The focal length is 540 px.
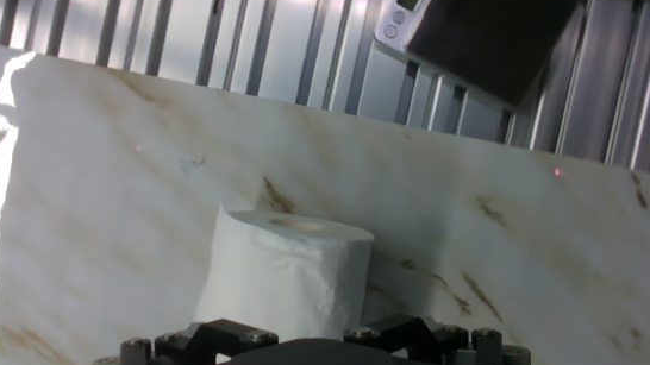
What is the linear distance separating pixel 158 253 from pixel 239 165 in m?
0.094

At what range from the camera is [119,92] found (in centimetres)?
42.0

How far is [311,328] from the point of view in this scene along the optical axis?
329 millimetres

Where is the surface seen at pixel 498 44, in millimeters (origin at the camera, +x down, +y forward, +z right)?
(-104, 405, 130)

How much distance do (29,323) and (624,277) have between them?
46.8 cm

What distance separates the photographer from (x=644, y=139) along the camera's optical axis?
0.422 metres

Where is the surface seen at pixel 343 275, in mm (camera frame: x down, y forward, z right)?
(58, 337, 12)

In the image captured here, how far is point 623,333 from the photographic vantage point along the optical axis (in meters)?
0.424

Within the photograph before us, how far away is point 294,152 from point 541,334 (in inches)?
9.41

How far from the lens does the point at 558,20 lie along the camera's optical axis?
1.327ft

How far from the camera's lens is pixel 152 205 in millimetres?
423

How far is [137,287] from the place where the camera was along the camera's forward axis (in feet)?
1.398

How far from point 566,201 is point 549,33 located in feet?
0.422

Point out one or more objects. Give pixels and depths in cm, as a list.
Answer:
- roll (293, 272): 32.6 cm

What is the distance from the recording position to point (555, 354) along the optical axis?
16.75 inches
